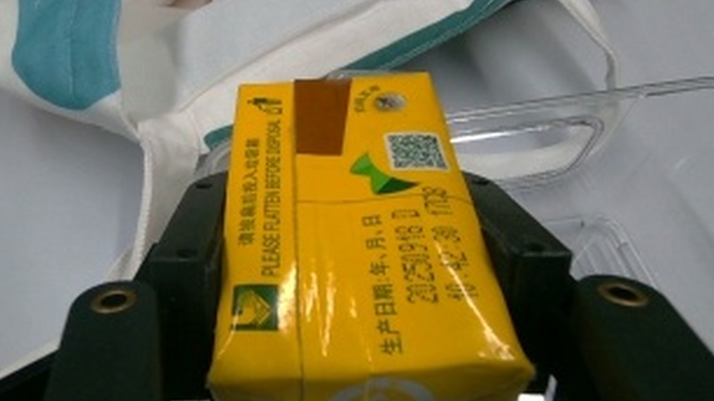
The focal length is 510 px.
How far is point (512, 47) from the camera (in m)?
0.276
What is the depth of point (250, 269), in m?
0.074
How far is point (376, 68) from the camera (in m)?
0.207
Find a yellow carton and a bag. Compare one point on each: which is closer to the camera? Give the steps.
Yellow carton: at (369, 362), depth ≈ 6.4 cm
Bag: at (141, 1), depth ≈ 25.3 cm
Comparison: 6.4 < 25.3
Closer to the camera: yellow carton
